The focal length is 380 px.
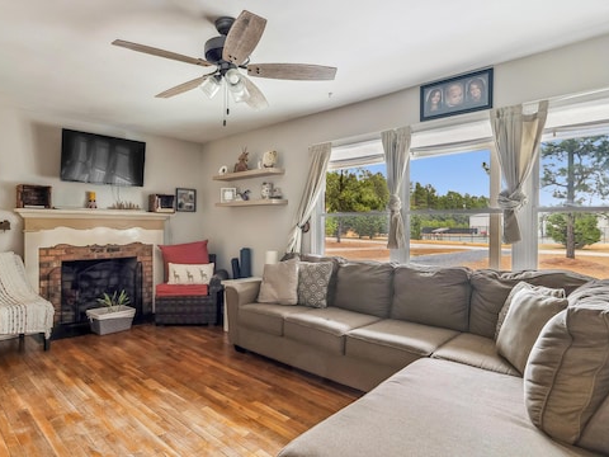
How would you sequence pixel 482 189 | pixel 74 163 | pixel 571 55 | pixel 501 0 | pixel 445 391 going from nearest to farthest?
pixel 445 391 → pixel 501 0 → pixel 571 55 → pixel 482 189 → pixel 74 163

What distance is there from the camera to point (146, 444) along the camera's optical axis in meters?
2.06

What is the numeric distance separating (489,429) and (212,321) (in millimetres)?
3516

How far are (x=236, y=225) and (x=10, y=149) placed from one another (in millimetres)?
2762

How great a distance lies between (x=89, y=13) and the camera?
6.95 ft

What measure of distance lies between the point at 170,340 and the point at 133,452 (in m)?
1.98

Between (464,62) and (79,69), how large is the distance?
3.06 meters

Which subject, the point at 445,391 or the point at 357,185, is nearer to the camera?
the point at 445,391

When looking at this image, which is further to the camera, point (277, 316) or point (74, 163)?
point (74, 163)

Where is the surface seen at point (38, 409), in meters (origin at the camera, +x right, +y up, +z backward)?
(-1.78, -1.21, -2.35)

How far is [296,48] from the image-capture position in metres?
2.70

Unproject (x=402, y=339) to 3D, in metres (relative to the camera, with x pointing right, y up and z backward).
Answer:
(0.65, -0.74, -2.59)

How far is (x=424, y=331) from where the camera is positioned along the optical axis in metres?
2.77

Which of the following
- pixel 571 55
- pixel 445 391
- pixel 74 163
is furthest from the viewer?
pixel 74 163

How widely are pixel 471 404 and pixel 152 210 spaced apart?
445 cm

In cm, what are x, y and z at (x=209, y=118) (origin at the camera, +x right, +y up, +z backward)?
(-113, 130, -437)

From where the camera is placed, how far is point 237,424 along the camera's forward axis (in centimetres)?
232

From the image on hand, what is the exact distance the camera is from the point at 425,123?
3489 mm

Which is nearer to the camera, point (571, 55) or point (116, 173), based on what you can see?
point (571, 55)

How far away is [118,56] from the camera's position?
2.69 meters

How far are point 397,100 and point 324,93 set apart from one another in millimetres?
690

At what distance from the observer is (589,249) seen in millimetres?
2948

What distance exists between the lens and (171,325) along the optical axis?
4452mm
